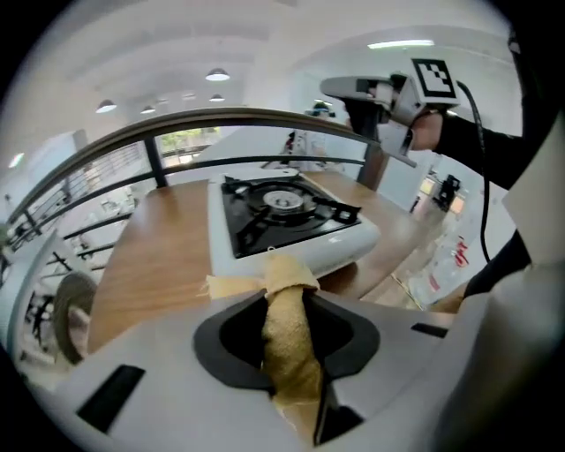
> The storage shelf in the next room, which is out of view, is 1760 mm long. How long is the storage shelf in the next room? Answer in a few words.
1760 mm
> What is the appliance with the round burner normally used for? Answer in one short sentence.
It is used for cooking or heating food.
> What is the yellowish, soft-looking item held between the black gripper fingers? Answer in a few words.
A yellow cloth
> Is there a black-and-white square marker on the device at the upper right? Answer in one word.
Yes
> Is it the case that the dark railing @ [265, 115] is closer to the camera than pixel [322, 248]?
No
